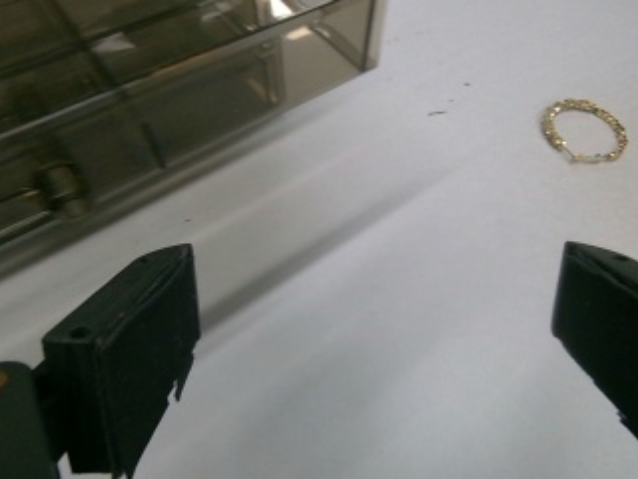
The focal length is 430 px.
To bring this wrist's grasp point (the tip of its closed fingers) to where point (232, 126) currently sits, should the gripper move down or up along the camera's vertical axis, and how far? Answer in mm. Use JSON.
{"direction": "up", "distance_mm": 39}

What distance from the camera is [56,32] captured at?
0.14 metres

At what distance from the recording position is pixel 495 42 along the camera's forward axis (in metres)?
0.27

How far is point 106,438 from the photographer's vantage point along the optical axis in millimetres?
64

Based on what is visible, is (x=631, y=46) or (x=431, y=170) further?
(x=631, y=46)

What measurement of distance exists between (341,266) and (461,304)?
0.05 metres

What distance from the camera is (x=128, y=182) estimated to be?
116 mm

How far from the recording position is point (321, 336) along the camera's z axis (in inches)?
6.51

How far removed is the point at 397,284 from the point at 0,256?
0.17 meters

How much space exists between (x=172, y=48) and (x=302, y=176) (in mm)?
76

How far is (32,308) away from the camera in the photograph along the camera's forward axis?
0.17 metres

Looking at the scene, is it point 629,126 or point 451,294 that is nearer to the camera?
point 451,294

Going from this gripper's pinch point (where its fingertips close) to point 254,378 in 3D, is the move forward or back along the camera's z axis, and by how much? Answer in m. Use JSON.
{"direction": "forward", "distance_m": 0.045}

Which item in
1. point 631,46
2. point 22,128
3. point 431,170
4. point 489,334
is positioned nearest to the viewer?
point 22,128

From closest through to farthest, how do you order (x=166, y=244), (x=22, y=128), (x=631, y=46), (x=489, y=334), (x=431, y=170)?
(x=22, y=128) < (x=489, y=334) < (x=166, y=244) < (x=431, y=170) < (x=631, y=46)

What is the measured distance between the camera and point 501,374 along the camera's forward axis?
15.8 centimetres

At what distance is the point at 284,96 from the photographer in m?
0.13

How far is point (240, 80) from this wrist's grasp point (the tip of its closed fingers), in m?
0.06

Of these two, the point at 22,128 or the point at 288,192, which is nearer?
the point at 22,128

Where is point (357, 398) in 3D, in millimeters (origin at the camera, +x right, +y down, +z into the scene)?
(14, 57, 154)

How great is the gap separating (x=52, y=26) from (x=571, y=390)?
0.22 meters

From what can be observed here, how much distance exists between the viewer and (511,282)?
178 mm

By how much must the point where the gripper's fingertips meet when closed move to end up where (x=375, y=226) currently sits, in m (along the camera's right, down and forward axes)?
(0.012, -0.012, 0.080)

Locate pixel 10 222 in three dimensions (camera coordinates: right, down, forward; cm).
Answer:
(-6.7, -0.4, 9.5)

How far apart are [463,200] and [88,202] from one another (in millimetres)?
157

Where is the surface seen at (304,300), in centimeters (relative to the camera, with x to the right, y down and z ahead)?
(-0.6, 2.4, 17.3)

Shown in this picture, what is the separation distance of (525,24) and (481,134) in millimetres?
112
